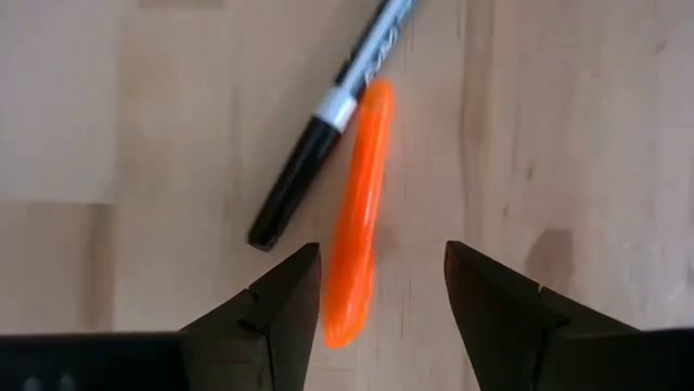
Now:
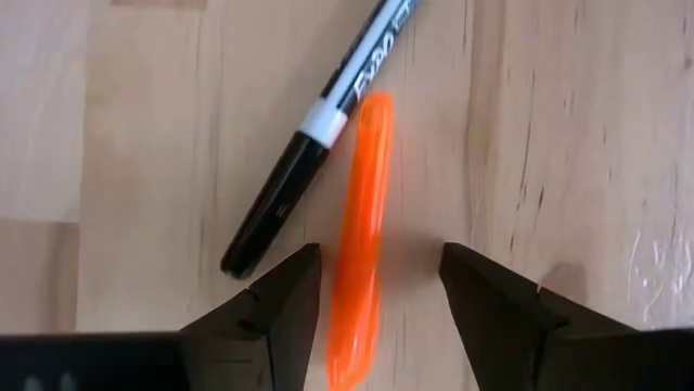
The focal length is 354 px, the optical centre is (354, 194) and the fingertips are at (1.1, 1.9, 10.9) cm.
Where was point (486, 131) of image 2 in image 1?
[479, 113]
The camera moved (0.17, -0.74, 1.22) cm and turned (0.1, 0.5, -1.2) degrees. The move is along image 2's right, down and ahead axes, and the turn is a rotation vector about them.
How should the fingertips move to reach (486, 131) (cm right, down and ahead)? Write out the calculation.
In image 1: (479, 113)
Lens distortion: small
Corrected for the turn = (479, 113) rotated by (-0.1, -0.5, 1.2) degrees = (477, 116)
Shift in y = 116 - 131 = -15 px
Pixels from centre = 116 - 194 = -78 px
Depth = (focal length * move down - pixels from centre * move ahead) / shift = (354 * (-0.74) - (-78) * 1.22) / (-15) = (-261.96 - (-95.16)) / (-15) = -166.8 / (-15) = 11.1 cm
Right of the camera = (x - centre x) * depth / focal length = (486 - 354) * 11.1 / 354 = 4.1 cm
Down from the camera = (y - centre y) * depth / focal length = (131 - 194) * 11.1 / 354 = -2.0 cm
From the fingertips = (right, down, depth) - fingertips = (4.1, -2.0, 11.1) - (1.1, 1.9, 10.9) = (3.0, -3.9, 0.2) cm
Would closing now pinch that exact spot? no
